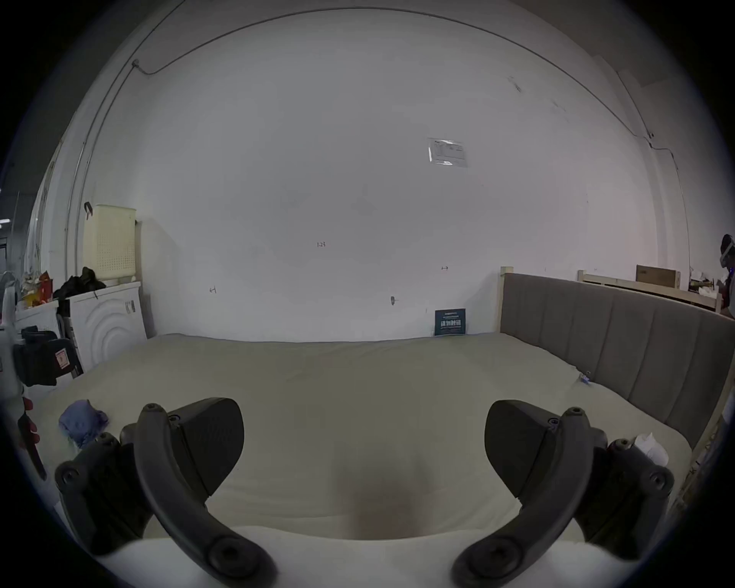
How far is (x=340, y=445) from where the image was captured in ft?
1.25

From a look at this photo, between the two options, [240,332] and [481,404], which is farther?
[240,332]

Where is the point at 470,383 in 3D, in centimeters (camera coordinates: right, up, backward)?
(31.0, -26.7, -57.3)

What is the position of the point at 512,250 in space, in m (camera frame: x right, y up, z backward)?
(0.827, 0.254, -1.054)

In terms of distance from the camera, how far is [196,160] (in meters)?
0.87

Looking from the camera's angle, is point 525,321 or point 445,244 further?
point 445,244

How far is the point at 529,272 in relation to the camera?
3.538 ft

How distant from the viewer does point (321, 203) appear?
0.97 meters

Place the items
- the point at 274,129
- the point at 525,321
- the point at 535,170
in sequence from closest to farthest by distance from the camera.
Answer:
the point at 525,321 < the point at 274,129 < the point at 535,170

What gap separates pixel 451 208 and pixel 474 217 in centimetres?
13.6

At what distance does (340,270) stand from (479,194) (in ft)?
2.79

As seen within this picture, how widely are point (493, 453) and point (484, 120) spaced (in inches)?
61.88

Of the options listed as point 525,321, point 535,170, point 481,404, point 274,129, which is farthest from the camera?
point 535,170

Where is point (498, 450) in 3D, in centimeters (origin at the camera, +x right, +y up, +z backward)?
(5.4, -6.5, -6.4)

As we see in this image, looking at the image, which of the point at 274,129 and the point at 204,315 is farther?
the point at 204,315

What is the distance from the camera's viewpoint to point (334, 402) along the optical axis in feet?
1.76

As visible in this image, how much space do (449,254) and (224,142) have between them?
1421 mm

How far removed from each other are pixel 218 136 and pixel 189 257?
29.30 inches

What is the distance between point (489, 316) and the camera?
3.612 feet

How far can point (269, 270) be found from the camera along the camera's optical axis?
100.6 centimetres

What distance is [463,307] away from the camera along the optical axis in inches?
42.78

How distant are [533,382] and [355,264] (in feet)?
2.86

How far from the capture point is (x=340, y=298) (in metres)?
1.04
